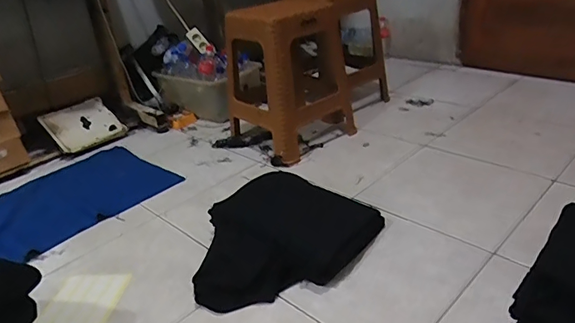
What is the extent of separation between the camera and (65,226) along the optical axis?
1.22 metres

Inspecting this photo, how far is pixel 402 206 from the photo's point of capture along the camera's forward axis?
1126mm

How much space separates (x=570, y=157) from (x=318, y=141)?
29.99 inches

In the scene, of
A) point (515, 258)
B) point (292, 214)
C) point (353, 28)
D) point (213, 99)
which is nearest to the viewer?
point (515, 258)

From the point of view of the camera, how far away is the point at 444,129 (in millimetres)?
1499

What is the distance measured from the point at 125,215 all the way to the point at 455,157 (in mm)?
990

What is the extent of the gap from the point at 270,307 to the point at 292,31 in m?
0.76

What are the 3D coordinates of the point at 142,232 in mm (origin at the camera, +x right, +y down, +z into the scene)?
(-386, 188, 1175)

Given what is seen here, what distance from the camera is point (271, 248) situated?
103.9cm

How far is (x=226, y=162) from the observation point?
1469 mm

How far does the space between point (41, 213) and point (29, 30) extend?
66.0 cm

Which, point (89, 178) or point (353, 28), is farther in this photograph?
point (353, 28)

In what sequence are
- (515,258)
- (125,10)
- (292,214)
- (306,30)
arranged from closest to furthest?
1. (515,258)
2. (292,214)
3. (306,30)
4. (125,10)

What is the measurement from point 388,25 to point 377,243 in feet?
4.49

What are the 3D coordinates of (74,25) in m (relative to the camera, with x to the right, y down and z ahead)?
(-0.773, -0.495, 1.605)

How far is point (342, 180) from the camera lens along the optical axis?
4.270 feet

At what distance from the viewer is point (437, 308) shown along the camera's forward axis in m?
0.86

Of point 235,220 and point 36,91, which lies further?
point 36,91

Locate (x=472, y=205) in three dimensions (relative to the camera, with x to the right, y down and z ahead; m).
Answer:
(0.481, 0.115, 1.150)

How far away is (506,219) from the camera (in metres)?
1.08

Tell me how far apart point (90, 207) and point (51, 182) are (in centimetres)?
28.5

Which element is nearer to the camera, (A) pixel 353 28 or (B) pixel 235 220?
(B) pixel 235 220

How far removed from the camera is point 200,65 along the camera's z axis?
169.2 centimetres
